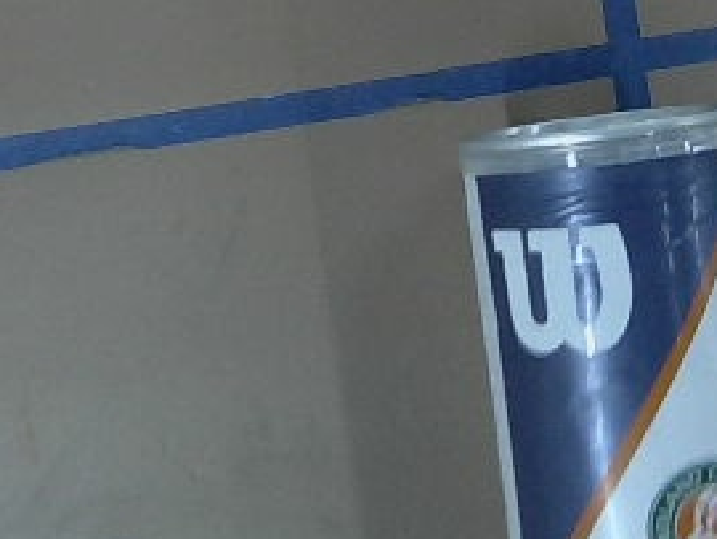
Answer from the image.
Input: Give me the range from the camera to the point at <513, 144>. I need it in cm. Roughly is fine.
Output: ~30 cm.
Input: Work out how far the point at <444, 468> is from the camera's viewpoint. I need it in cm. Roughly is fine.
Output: ~38 cm.
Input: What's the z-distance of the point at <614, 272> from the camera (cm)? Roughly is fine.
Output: ~29 cm.
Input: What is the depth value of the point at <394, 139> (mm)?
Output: ~366 mm.
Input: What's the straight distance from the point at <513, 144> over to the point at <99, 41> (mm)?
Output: ~138 mm.
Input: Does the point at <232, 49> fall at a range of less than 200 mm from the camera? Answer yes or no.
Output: No.
